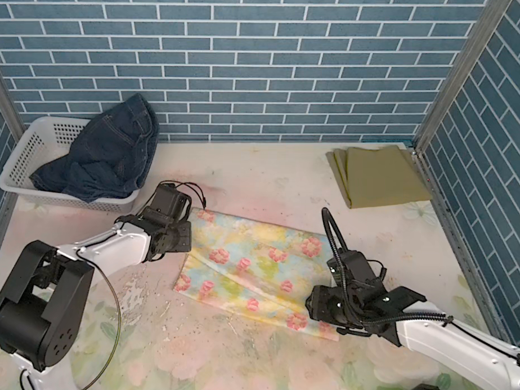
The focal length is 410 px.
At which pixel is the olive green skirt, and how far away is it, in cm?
(389, 175), 113.2 cm
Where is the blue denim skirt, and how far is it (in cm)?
(115, 152), 116.5 cm
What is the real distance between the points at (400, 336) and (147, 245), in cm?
40.7
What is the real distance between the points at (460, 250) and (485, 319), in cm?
19.7
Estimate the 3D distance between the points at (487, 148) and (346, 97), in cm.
36.3
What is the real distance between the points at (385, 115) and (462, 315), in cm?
57.4
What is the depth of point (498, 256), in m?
0.955
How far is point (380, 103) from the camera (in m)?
1.177
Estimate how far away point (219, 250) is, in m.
0.993
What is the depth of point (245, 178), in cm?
115.9
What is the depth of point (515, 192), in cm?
89.8
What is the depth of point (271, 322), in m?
0.881
